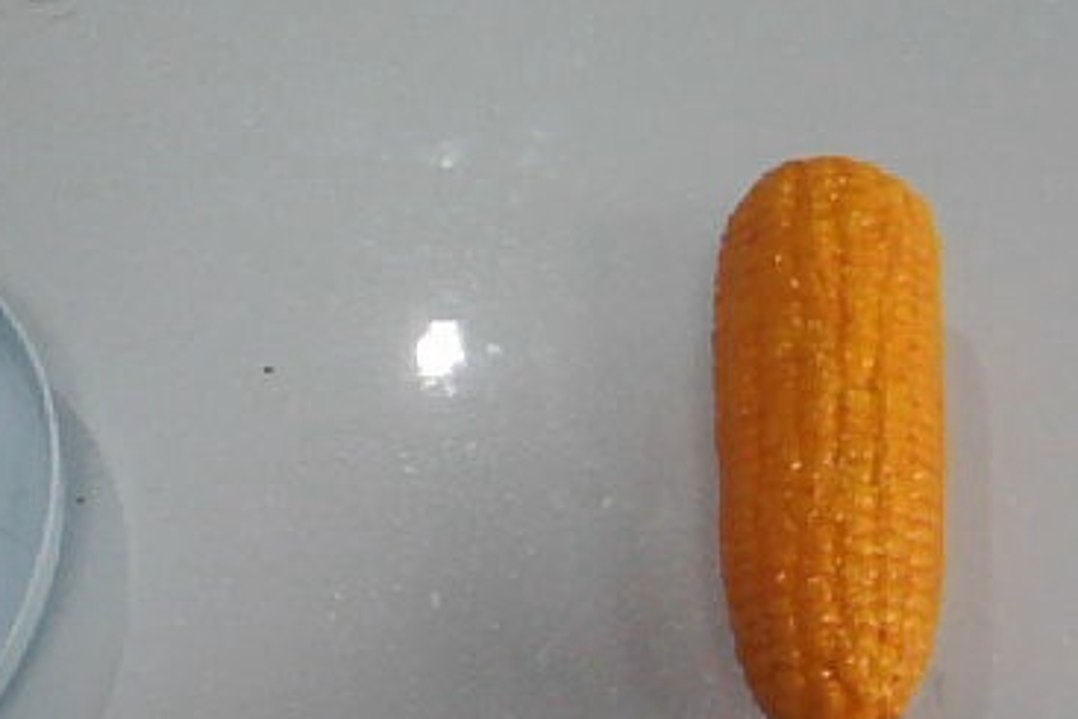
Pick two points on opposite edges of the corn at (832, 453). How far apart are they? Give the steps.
Actual size: about 4.6 cm
Edge pixels: (718, 453), (941, 453)
Size in the image = 941 - 718 = 223 px
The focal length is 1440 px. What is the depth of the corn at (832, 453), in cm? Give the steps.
Distance from the camera = focal length * actual size / size in the image = 1440 * 4.6 / 223 = 29.7 cm
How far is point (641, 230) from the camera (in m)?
0.373
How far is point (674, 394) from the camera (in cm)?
35.2
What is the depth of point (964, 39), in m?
0.382
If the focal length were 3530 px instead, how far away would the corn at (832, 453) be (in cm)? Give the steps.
Distance from the camera = focal length * actual size / size in the image = 3530 * 4.6 / 223 = 72.8 cm
